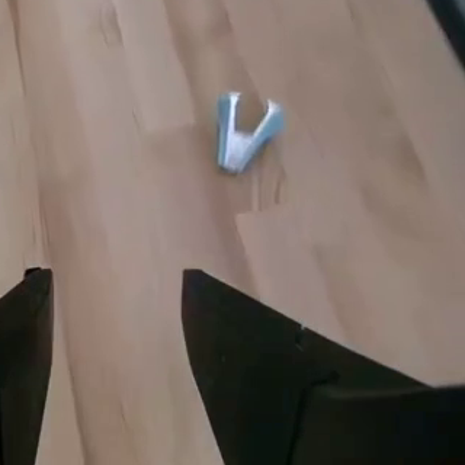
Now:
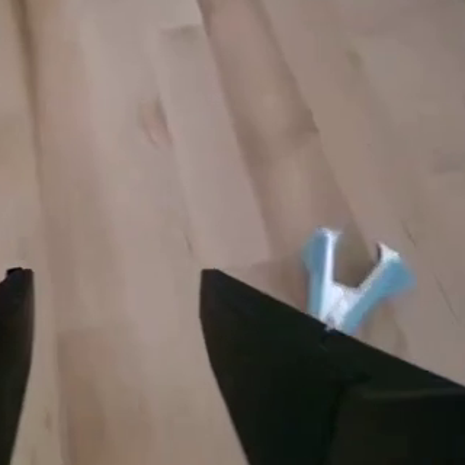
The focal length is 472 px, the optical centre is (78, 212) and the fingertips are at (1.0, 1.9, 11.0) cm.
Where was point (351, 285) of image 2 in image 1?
[247, 131]
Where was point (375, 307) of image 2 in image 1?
[263, 145]
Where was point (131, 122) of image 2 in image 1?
[91, 28]
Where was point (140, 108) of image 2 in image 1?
[98, 16]
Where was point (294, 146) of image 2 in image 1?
[214, 36]
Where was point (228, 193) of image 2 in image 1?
[165, 78]
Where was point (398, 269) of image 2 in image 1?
[280, 116]
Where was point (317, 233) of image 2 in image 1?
[225, 97]
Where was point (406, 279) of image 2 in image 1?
[284, 123]
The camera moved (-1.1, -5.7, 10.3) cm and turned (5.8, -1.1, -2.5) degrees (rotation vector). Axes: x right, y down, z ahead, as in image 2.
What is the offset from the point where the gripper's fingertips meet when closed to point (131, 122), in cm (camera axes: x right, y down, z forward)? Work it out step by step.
In image 1: (91, 28)
Lens distortion: small
Corrected for the turn = (91, 28) rotated by (-5.8, 1.1, 2.5) degrees = (106, 82)
Shift in y = 82 - 122 = -40 px
Pixels from centre = 82 - 212 = -130 px
Depth = (focal length * move down - pixels from centre * move ahead) / shift = (472 * (-5.7) - (-130) * 10.3) / (-40) = (-2690.4 - (-1339)) / (-40) = -1351.4 / (-40) = 33.8 cm
Right of the camera = (x - centre x) * depth / focal length = (131 - 78) * 33.8 / 472 = 3.8 cm
Down from the camera = (y - centre y) * depth / focal length = (122 - 212) * 33.8 / 472 = -6.4 cm
Offset = (right, down, depth) - fingertips = (3.8, -6.4, 33.8) - (1.0, 1.9, 11.0) = (2.8, -8.3, 22.8) cm
Between the fingers? no
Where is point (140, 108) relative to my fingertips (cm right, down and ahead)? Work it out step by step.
In image 1: (98, 16)
Lens distortion: small
Corrected for the turn = (98, 16) rotated by (-5.8, 1.1, 2.5) degrees = (113, 71)
Shift in y = 71 - 108 = -37 px
Pixels from centre = 71 - 212 = -141 px
Depth = (focal length * move down - pixels from centre * move ahead) / shift = (472 * (-5.7) - (-141) * 10.3) / (-37) = (-2690.4 - (-1452.3)) / (-37) = -1238.1 / (-37) = 33.5 cm
Right of the camera = (x - centre x) * depth / focal length = (140 - 78) * 33.5 / 472 = 4.4 cm
Down from the camera = (y - centre y) * depth / focal length = (108 - 212) * 33.5 / 472 = -7.4 cm
Offset = (right, down, depth) - fingertips = (4.4, -7.4, 33.5) - (1.0, 1.9, 11.0) = (3.4, -9.3, 22.5) cm
Between the fingers? no
